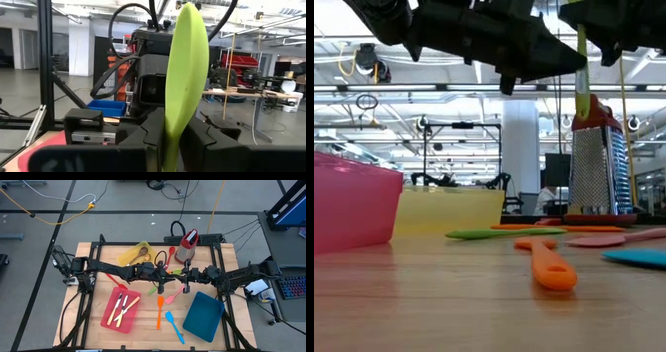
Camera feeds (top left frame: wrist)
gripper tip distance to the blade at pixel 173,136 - 3.3 centimetres
